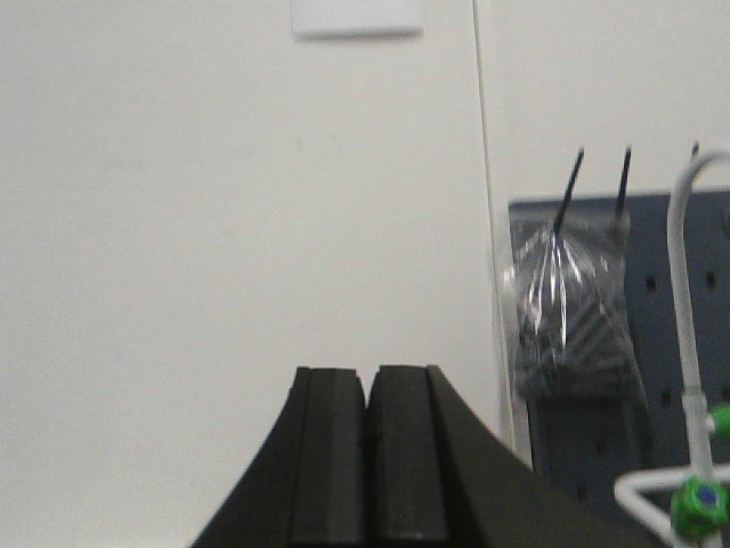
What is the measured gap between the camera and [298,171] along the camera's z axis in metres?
0.85

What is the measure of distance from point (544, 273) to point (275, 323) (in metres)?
0.39

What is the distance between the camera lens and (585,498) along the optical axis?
803 millimetres

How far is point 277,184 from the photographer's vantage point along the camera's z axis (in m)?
0.85

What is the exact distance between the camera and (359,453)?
8.6cm

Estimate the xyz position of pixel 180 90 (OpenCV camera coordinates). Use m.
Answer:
(-0.277, -0.250, 0.856)

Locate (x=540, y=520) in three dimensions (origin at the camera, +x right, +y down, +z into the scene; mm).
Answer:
(21, 31, 67)

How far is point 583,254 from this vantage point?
804 millimetres

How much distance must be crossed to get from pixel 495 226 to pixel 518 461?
79.3 cm

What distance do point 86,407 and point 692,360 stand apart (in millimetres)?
802

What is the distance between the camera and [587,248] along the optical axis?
80.8 centimetres

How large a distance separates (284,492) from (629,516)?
0.88 m

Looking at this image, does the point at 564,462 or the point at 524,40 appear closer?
the point at 564,462

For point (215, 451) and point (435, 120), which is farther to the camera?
point (435, 120)

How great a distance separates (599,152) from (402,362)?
44.4 centimetres

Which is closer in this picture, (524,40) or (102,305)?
(102,305)

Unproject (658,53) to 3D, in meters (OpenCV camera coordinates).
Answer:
(0.465, -0.321, 0.894)

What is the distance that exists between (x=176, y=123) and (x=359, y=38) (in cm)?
31.1

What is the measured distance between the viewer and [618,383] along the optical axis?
75.2cm

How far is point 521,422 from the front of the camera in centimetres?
81.7

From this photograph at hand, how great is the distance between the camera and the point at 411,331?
0.84 meters
